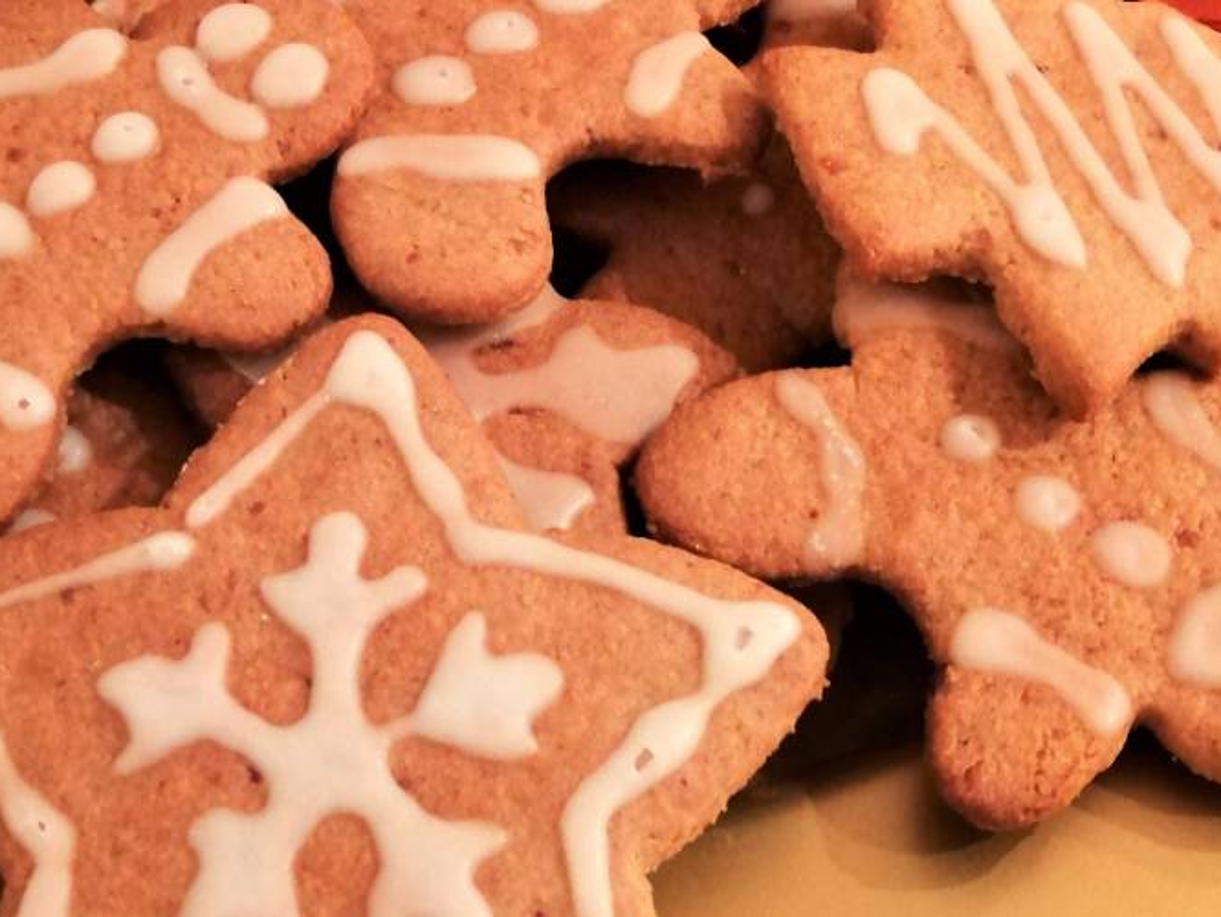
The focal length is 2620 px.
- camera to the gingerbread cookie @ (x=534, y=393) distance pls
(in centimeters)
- 21.9 cm
